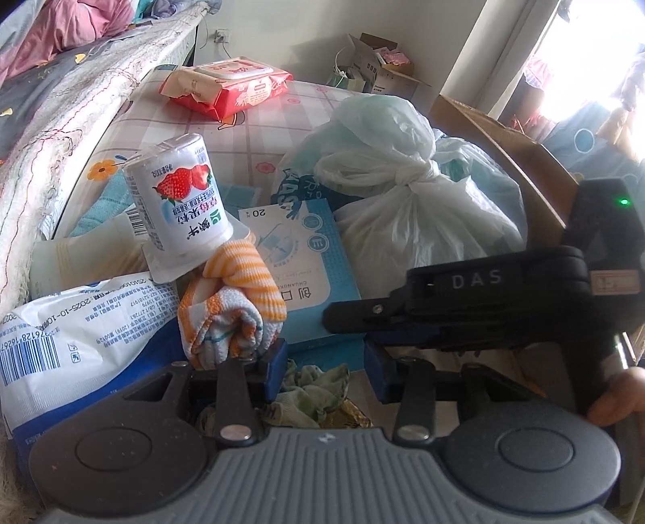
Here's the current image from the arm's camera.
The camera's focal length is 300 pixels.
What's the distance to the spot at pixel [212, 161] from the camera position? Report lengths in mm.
It's 287 millimetres away.
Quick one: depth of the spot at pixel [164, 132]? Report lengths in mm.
It's roughly 294 millimetres from the lens.
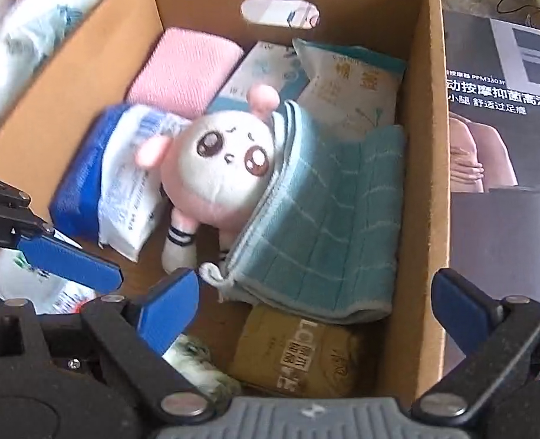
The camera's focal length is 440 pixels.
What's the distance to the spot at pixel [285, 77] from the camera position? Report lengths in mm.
It's 388 millimetres away.
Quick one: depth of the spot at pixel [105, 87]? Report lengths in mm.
It's roughly 364 millimetres from the lens.
